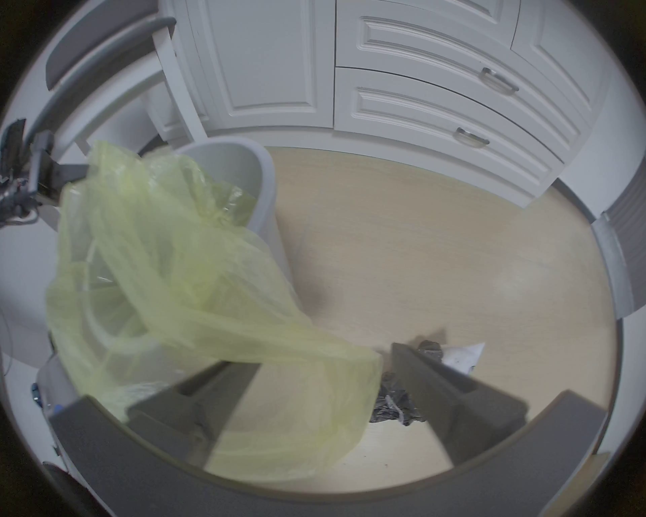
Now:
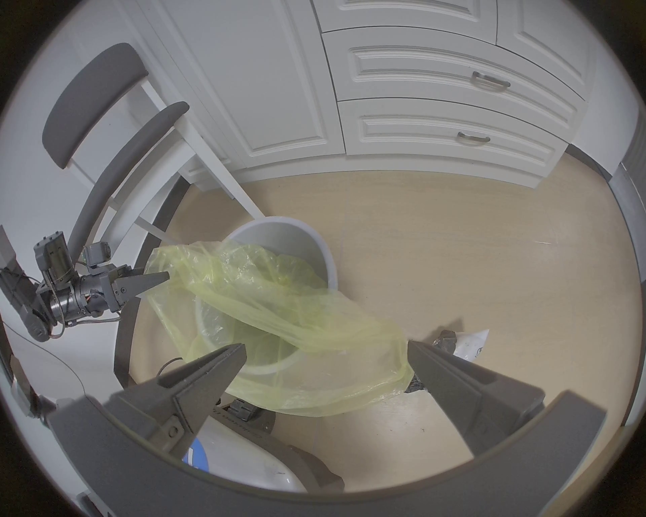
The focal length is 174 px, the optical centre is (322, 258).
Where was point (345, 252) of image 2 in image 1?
[311, 230]
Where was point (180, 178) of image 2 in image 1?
[156, 135]
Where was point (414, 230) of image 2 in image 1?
[397, 219]
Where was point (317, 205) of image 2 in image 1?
[289, 177]
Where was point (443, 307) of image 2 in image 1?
[425, 311]
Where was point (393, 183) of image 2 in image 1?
[379, 170]
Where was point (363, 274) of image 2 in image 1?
[329, 258]
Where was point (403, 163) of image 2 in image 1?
[393, 152]
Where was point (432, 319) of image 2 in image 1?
[409, 326]
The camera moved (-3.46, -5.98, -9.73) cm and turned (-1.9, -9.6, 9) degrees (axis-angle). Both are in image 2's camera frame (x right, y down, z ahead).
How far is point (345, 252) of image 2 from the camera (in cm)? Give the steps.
Same point in image 1: (311, 230)
Lens distortion: small
Without the rotation = (311, 230) rotated by (1.9, 9.6, -9) degrees = (335, 224)
Shift in y = 224 - 252 = -28 px
Pixels from centre = 224 - 258 = -34 px
Depth = (focal length * move down - pixels from centre * move ahead) / shift = (174 * (-5.98) - (-34) * (-9.73)) / (-28) = (-1040.52 - 330.82) / (-28) = -1371.34 / (-28) = 49.0 cm
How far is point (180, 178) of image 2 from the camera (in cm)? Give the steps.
Same point in image 1: (156, 135)
Lens distortion: too large to triangulate
Depth by eye ≈ 81.9 cm
